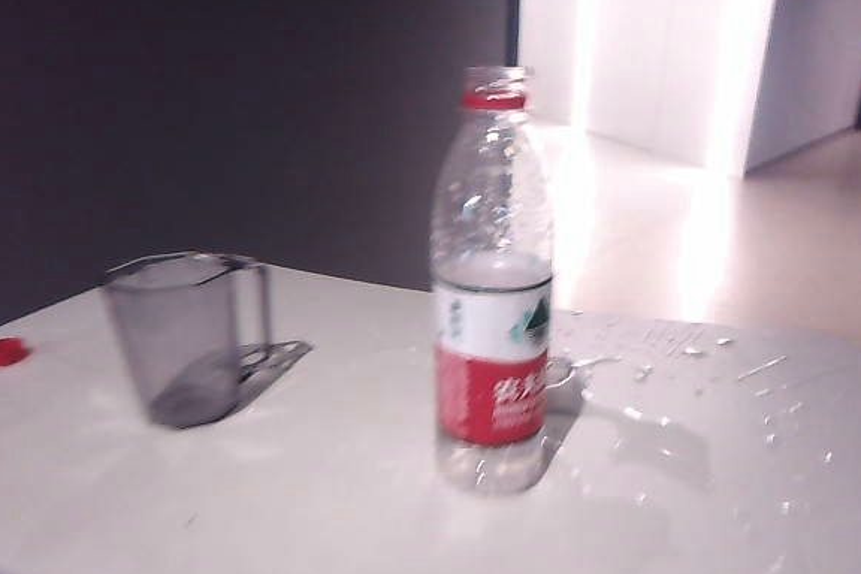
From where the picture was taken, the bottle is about 13 in away.
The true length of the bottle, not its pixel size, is 9 in.
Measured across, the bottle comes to 2 in.
